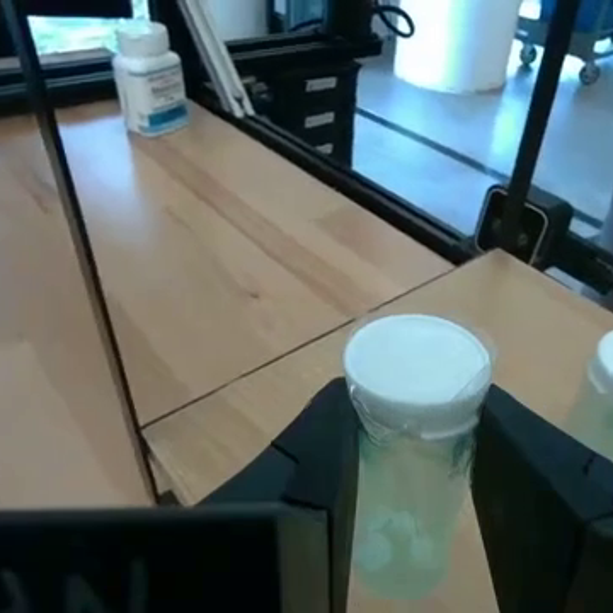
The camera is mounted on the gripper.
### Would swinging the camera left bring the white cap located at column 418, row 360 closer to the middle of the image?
no

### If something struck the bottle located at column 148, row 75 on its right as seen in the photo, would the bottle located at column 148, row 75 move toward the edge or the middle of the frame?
the edge

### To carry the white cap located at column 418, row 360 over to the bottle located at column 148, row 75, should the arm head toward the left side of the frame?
yes

